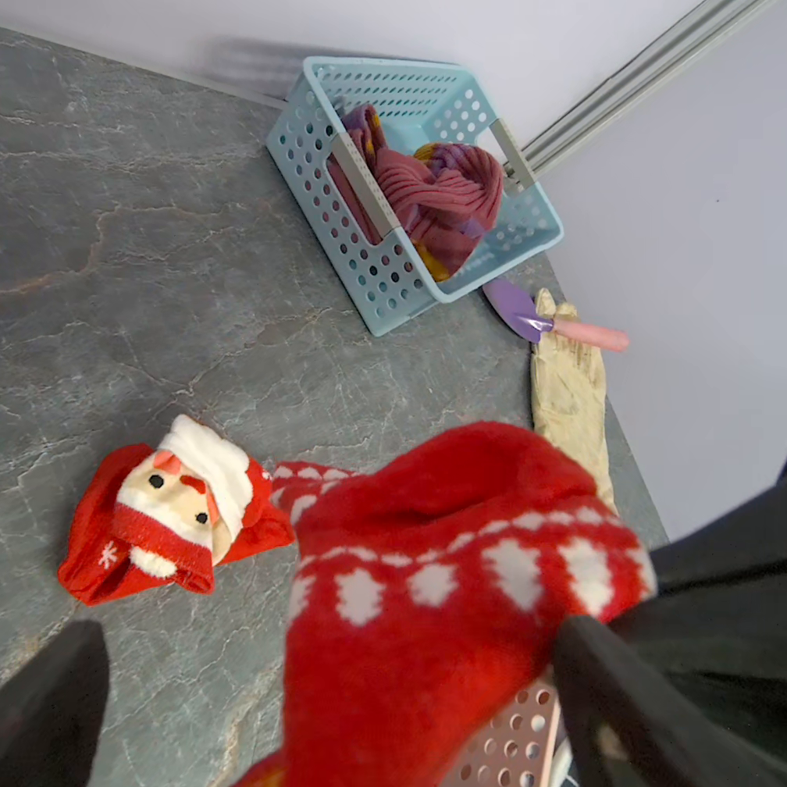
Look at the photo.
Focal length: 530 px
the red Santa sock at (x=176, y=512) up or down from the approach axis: Down.
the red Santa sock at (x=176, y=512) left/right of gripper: Left.
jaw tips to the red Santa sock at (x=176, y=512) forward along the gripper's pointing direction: 140 mm.
